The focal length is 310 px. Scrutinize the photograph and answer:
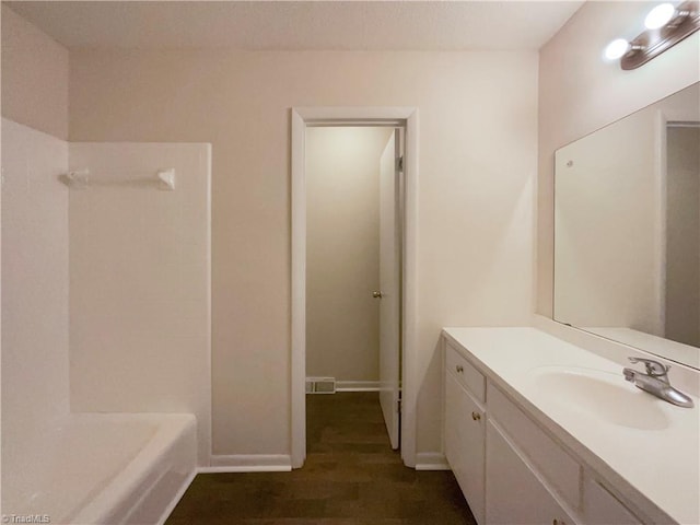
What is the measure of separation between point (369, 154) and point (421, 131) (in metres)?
1.08

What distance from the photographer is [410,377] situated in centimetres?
182

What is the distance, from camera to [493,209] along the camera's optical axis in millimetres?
1815

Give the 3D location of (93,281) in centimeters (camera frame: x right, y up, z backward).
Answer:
(-147, -11, -180)

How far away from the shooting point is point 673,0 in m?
1.08

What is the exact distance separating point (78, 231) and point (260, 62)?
1.42 m

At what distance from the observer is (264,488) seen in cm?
167

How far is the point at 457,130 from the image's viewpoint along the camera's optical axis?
180 cm

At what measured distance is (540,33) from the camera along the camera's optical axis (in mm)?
1659

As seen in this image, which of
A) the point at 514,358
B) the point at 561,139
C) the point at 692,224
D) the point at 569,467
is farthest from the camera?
the point at 561,139

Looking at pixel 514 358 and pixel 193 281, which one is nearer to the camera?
pixel 514 358

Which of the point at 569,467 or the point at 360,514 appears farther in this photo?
the point at 360,514

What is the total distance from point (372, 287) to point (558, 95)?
1.88m

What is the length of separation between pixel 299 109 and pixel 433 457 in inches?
83.9

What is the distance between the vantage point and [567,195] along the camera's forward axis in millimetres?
1583

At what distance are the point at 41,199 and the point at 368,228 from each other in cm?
215

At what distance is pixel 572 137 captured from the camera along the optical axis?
1547mm

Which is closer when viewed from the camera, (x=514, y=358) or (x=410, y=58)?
(x=514, y=358)

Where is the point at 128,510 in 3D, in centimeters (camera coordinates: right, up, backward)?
(-87, -97, -124)

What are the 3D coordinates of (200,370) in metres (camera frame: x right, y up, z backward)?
(-0.86, -0.62, -1.81)

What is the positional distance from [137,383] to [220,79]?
71.2 inches

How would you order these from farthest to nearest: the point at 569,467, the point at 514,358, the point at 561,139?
the point at 561,139, the point at 514,358, the point at 569,467

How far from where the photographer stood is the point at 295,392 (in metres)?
1.81
